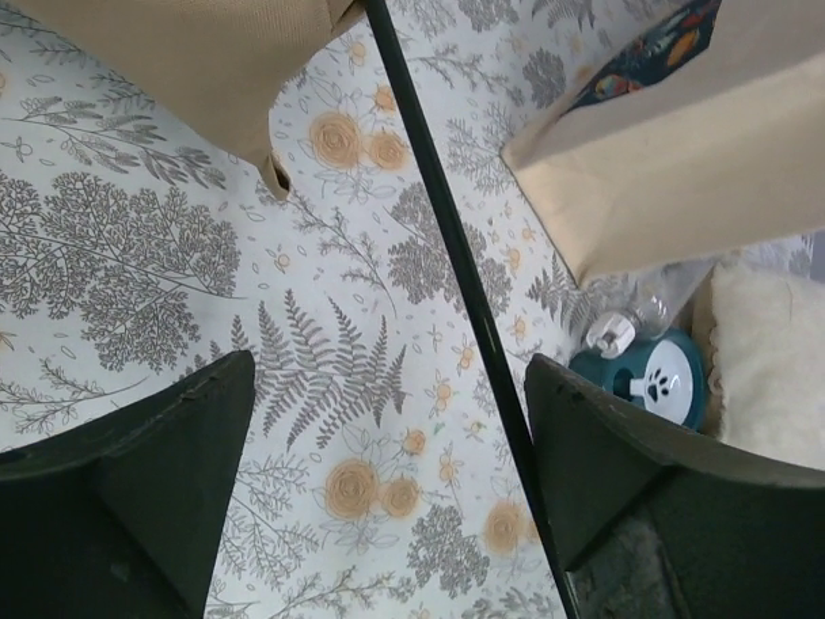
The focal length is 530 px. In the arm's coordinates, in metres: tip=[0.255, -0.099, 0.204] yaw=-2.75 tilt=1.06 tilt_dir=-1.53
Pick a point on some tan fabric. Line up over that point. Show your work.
Tan fabric: pixel (696, 164)
Going straight down, the gripper lands at: (216, 354)
Offset right in the picture: about 0.297 m
Offset up in the picture: about 0.136 m
Picture right, in the arm's axes = (cos(yaw), sin(yaw)) = (cos(-2.75), sin(-2.75)) = (-0.924, -0.382)
Picture up, in the arm's axes = (-sin(yaw), cos(yaw)) = (0.382, -0.924)
Move = offset right * picture right + offset up * picture up = 0.297 * (-0.924, -0.382) + 0.136 * (0.382, -0.924) = (-0.222, -0.239) m
Goal = tip + move = (0.255, -0.099) + (-0.222, -0.239) = (0.033, -0.338) m
Length of the move = sqrt((-0.222)^2 + (-0.239)^2) = 0.326 m
Lined up to begin with (within 0.02 m)? 0.326 >= 0.02, so no
